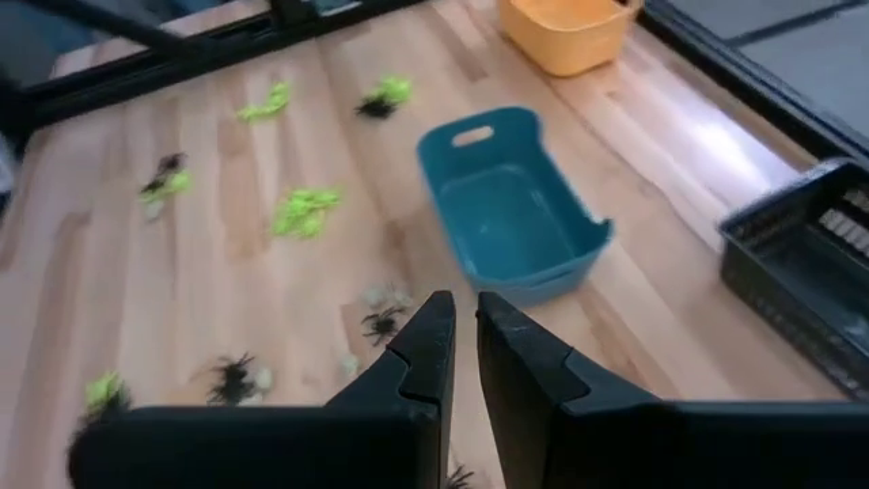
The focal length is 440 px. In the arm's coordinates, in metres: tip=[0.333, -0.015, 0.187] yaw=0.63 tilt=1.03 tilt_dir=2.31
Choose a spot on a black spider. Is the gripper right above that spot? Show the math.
Black spider: at (384, 326)
Going straight down, the gripper lands at: (506, 470)
Offset right in the picture: about -0.079 m
Offset up in the picture: about 0.097 m
Picture right, in the arm's axes = (cos(yaw), sin(yaw)) = (cos(0.63), sin(0.63)) = (0.808, 0.589)
Picture up, in the arm's axes = (-sin(yaw), cos(yaw)) = (-0.589, 0.808)
Move = offset right * picture right + offset up * picture up = -0.079 * (0.808, 0.589) + 0.097 * (-0.589, 0.808) = (-0.121, 0.032) m
Goal = tip + move = (0.333, -0.015) + (-0.121, 0.032) = (0.212, 0.017) m
Length of the move = sqrt((-0.121)^2 + 0.032^2) = 0.125 m
Lined up (within 0.02 m)? 0.125 >= 0.02, so no
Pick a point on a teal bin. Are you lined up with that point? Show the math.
Teal bin: at (530, 242)
Going straight down, the gripper lands at: (506, 470)
Offset right in the picture: about 0.034 m
Offset up in the picture: about 0.158 m
Picture right, in the arm's axes = (cos(yaw), sin(yaw)) = (cos(0.63), sin(0.63)) = (0.808, 0.589)
Picture up, in the arm's axes = (-sin(yaw), cos(yaw)) = (-0.589, 0.808)
Move = offset right * picture right + offset up * picture up = 0.034 * (0.808, 0.589) + 0.158 * (-0.589, 0.808) = (-0.066, 0.148) m
Goal = tip + move = (0.333, -0.015) + (-0.066, 0.148) = (0.267, 0.133) m
Length of the move = sqrt((-0.066)^2 + 0.148^2) = 0.162 m
Lined up (within 0.02 m)? 0.162 >= 0.02, so no
